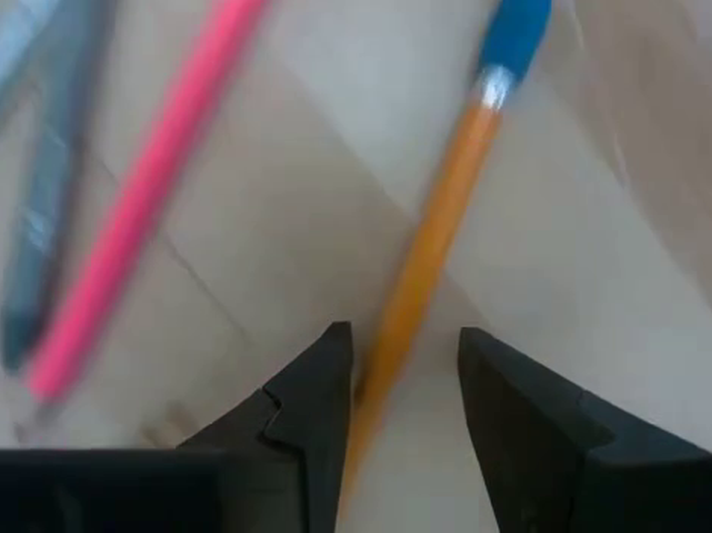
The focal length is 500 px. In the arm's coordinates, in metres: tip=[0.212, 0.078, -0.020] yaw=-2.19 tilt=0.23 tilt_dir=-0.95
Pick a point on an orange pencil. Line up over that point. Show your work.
Orange pencil: pixel (437, 236)
Where the gripper would land: (406, 347)
Error right in the image ≈ 0.006 m
Error up in the image ≈ 0.025 m
Image right, in the arm's axes = (cos(yaw), sin(yaw)) = (cos(-2.19), sin(-2.19)) = (-0.580, -0.814)
Image up, in the arm's axes = (-sin(yaw), cos(yaw)) = (0.814, -0.580)
Move = error right * image right + error up * image up = 0.006 * (-0.580, -0.814) + 0.025 * (0.814, -0.580) = (0.017, -0.019) m
New position = tip + move = (0.212, 0.078) + (0.017, -0.019) = (0.229, 0.059) m
Distance to move = sqrt(0.017^2 + (-0.019)^2) = 0.025 m
Lined up before the move (within 0.02 m)? 0.025 >= 0.02, so no
